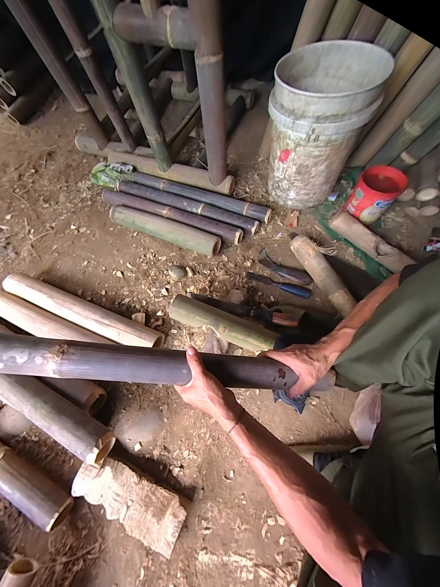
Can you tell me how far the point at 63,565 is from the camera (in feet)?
1.584

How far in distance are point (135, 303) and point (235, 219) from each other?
49.8cm

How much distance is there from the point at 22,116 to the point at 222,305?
1.672 m

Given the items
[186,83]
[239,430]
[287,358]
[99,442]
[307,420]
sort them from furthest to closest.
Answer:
1. [186,83]
2. [307,420]
3. [99,442]
4. [287,358]
5. [239,430]

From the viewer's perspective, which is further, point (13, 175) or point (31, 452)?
point (13, 175)

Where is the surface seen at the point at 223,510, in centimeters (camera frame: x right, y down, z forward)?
(0.9, 54.7, 50.8)

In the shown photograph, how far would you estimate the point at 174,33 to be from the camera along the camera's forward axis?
0.487 m

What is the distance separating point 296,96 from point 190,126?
2.074 feet

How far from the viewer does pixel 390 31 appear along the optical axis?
56.5 centimetres

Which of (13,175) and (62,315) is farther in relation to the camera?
(13,175)

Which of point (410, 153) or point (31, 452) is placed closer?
point (31, 452)

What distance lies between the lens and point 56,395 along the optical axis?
0.538m

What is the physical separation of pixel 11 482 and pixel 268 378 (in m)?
0.696

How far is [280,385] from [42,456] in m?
0.717

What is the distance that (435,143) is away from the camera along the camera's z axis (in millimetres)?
738

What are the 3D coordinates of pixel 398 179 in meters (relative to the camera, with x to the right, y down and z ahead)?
(0.613, -0.391, 0.690)

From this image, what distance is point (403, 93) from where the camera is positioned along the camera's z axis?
26.87 inches

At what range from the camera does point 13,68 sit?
109.1cm

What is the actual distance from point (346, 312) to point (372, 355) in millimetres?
362

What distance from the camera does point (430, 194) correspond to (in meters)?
0.747

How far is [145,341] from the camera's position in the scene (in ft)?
1.991

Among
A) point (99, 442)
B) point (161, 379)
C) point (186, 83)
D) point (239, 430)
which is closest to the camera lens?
point (239, 430)

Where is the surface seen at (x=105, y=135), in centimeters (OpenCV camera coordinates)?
(-55.1, -76.2, 97.0)
